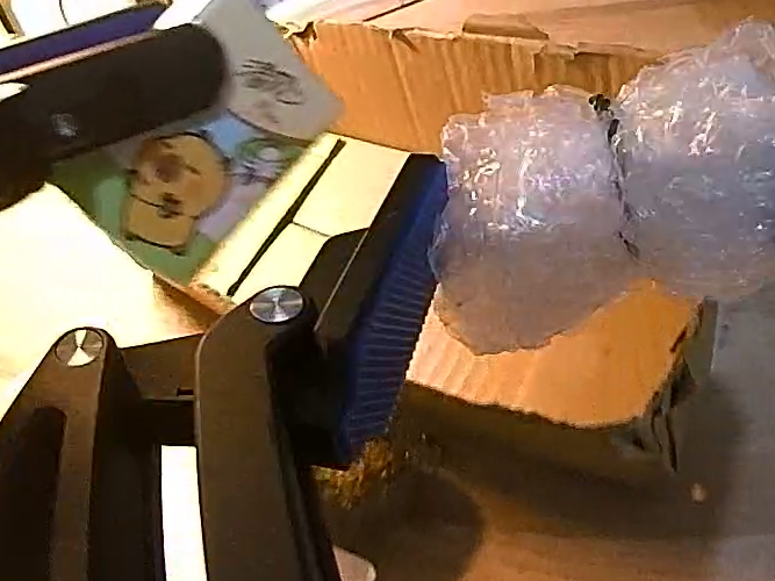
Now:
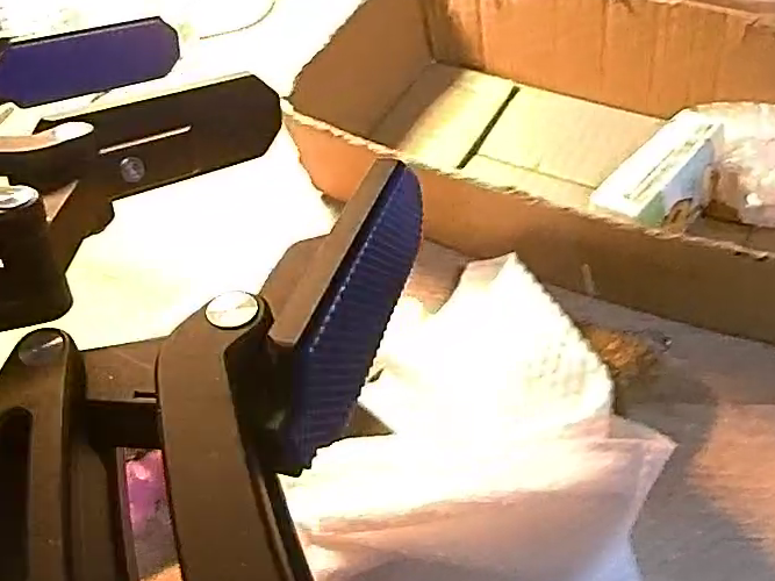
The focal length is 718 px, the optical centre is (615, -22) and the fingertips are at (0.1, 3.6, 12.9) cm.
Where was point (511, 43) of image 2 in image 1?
[325, 93]
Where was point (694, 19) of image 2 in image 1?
[477, 52]
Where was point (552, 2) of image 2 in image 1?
[342, 47]
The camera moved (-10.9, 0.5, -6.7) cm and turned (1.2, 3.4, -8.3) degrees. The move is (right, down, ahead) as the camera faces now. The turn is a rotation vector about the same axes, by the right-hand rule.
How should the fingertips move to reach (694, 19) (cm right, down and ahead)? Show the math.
Same point in image 1: (477, 52)
Lens distortion: small
Corrected for the turn = (477, 52) rotated by (-1.2, -3.4, 8.3) degrees = (422, 44)
Parallax in x = 422 - 694 = -272 px
Pixels from centre = 422 - 615 = -193 px
Depth = (focal length · move right - pixels from centre · move ahead) / parallax = (718 · (-10.9) - (-193) · (-6.7)) / (-272) = (-7826.2 - 1293.1) / (-272) = -9119.3 / (-272) = 33.5 cm
Right of the camera = (x - centre x) · depth / focal length = (694 - 615) · 33.5 / 718 = 3.7 cm
Down from the camera = (y - centre y) · depth / focal length = (19 - (-22)) · 33.5 / 718 = 1.9 cm
Offset = (right, down, depth) - fingertips = (3.7, 1.9, 33.5) - (0.1, 3.6, 12.9) = (3.6, -1.7, 20.6) cm
Between the fingers? no
